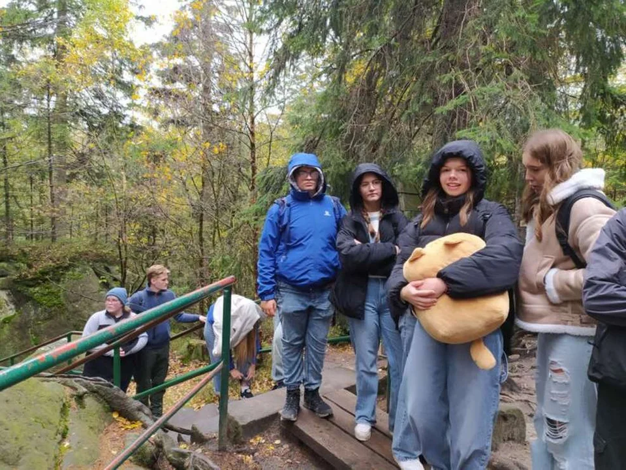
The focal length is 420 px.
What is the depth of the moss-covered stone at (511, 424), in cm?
325.2
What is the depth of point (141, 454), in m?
2.555
